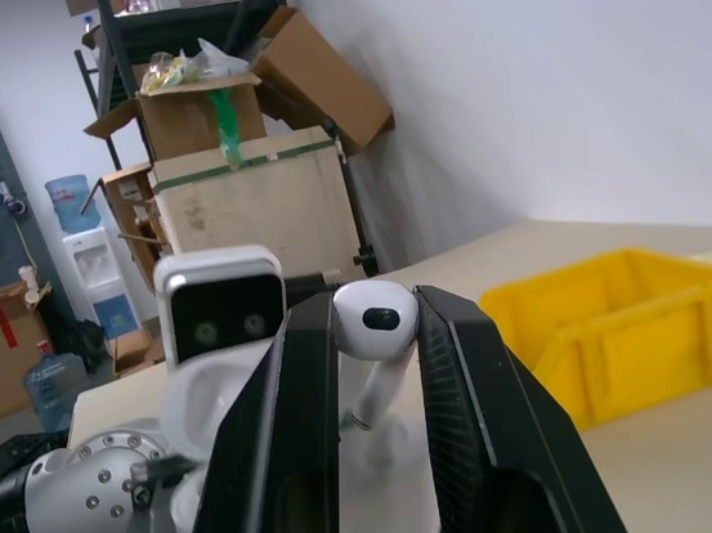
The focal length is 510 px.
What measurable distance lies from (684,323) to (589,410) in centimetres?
8.9

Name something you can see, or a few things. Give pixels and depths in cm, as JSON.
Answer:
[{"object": "earbuds", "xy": [375, 322], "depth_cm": 9.6}]

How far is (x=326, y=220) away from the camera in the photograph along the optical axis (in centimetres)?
110.2

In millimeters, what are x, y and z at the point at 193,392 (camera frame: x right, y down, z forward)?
(-43, 33, 133)

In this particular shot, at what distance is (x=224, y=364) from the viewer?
0.484 feet

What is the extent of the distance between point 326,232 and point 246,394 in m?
1.043

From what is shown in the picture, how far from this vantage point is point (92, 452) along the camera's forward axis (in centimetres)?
23.0

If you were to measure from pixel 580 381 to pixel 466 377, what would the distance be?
0.312 metres

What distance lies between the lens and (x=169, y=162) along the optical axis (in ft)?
3.153

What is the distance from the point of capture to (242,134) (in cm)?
102.6

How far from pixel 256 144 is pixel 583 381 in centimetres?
82.9

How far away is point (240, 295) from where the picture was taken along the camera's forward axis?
189 millimetres

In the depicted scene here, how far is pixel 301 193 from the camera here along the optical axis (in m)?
1.071

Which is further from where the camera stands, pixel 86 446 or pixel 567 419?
pixel 86 446

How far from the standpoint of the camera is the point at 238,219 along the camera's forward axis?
1024 mm

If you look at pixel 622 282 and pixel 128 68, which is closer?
pixel 622 282

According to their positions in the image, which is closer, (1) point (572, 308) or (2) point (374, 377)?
(2) point (374, 377)

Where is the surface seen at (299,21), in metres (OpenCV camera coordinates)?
(-0.114, -0.496, 1.019)
